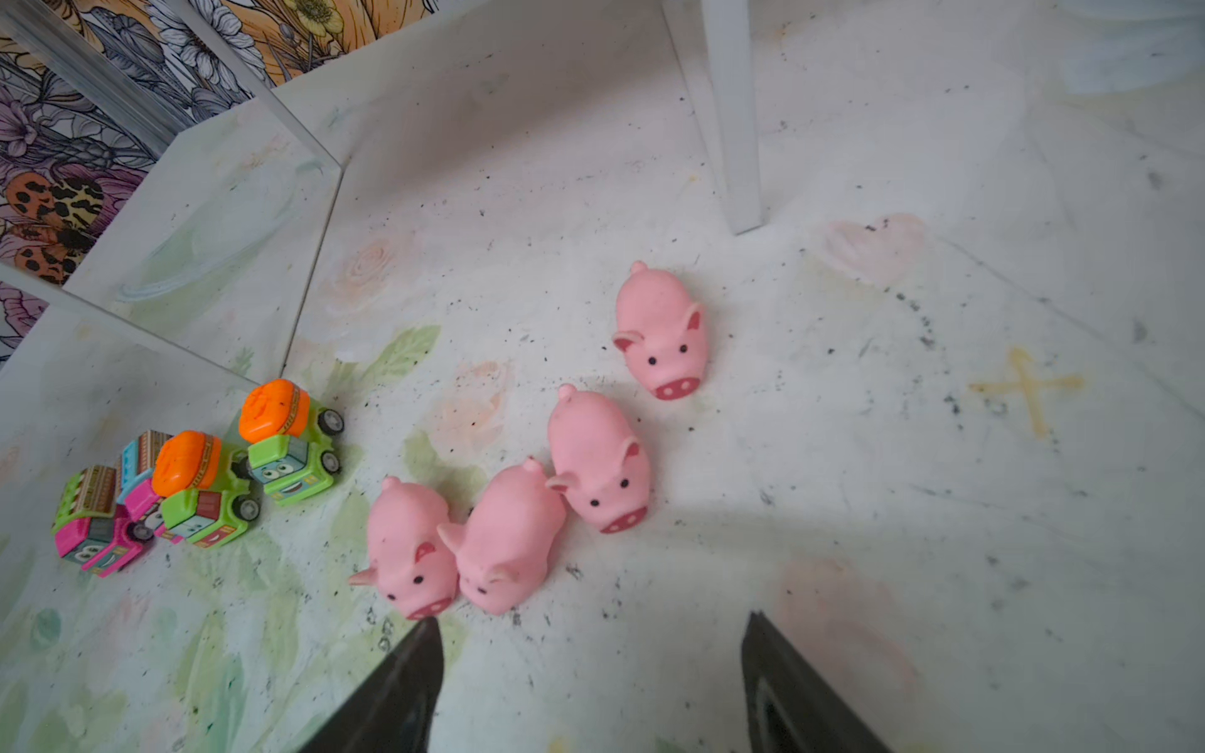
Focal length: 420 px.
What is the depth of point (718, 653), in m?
0.125
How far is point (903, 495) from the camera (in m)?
0.124
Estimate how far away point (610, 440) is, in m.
0.138
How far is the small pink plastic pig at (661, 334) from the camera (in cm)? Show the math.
Physical size ≈ 4.3 cm
Edges: (654, 394), (669, 272)
Apparent size = √((669 − 654)² + (394 − 272)²) = 123 px
Distance from the camera = focal length × physical size ÷ apparent size = 420 × 4.3 ÷ 123 = 14.7 cm
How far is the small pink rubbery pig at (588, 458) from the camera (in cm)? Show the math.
Physical size ≈ 3.2 cm
Edges: (552, 458), (649, 459)
Apparent size = √((649 − 552)² + (459 − 458)²) = 97 px
Distance from the camera = focal length × physical size ÷ apparent size = 420 × 3.2 ÷ 97 = 13.9 cm
